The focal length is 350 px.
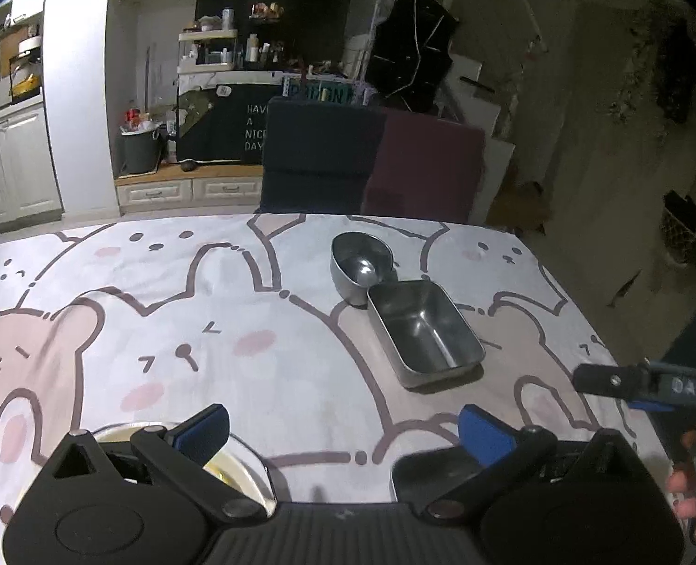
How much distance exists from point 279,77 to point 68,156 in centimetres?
135.1

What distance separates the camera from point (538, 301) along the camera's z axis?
543mm

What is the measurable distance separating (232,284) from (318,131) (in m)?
0.81

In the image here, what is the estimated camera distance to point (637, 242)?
6.041 feet

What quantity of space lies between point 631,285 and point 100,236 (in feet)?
9.32

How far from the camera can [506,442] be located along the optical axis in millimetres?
93

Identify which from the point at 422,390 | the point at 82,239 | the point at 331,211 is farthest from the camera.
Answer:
the point at 331,211

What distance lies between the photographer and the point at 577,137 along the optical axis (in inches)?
90.07

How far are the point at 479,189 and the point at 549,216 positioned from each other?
89.5 centimetres

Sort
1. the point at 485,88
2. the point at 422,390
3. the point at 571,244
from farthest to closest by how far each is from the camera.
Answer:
the point at 571,244 > the point at 485,88 > the point at 422,390

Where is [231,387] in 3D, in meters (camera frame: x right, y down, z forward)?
(-0.118, 0.104, 0.327)

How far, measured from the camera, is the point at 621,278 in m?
1.99

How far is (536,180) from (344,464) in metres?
3.22

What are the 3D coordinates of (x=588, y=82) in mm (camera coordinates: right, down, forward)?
(1981, -1763, 2034)

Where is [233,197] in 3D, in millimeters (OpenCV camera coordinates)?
(-699, -544, 2043)

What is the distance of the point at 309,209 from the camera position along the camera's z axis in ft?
4.20

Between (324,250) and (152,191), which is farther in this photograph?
(152,191)

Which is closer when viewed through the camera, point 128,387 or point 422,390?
point 128,387

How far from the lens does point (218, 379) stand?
33.2 centimetres

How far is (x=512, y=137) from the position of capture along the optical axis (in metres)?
2.24

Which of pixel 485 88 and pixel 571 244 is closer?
pixel 485 88

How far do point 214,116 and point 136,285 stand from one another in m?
1.75

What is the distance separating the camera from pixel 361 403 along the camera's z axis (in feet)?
1.12
